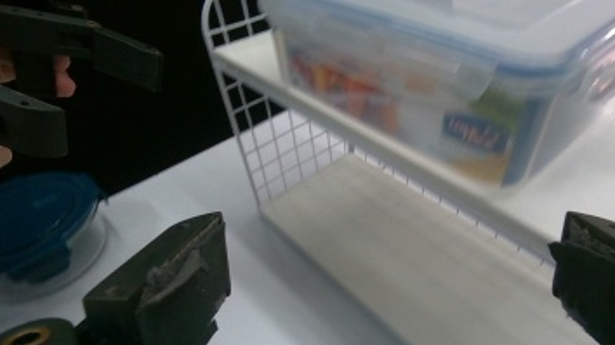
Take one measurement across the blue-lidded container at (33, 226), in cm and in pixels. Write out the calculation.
Real size ≈ 13.3 cm
Edges: (48, 174), (48, 292)
Size in the image = 292 - 174 = 118 px
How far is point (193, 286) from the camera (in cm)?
7.6
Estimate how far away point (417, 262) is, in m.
0.385
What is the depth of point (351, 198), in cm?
45.8
